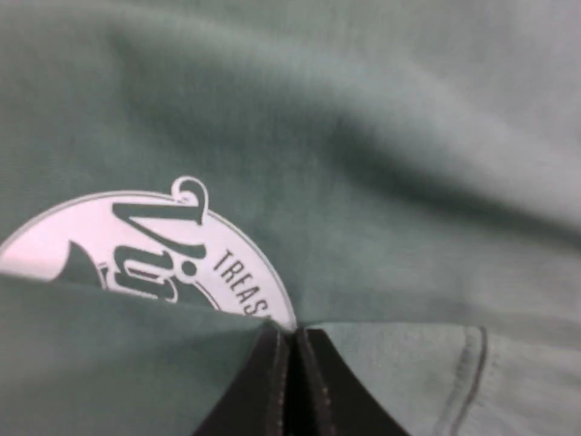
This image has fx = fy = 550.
Input: Estimate the distance that separates the point at (270, 355) and the point at (485, 288). (in millimetres)
Output: 63 mm
Input: depth from camera for the point at (464, 192)
(in millimetres)
Output: 129 mm
Input: Say which is more distant from the camera: the point at (270, 355) or the point at (485, 288).
Output: the point at (485, 288)
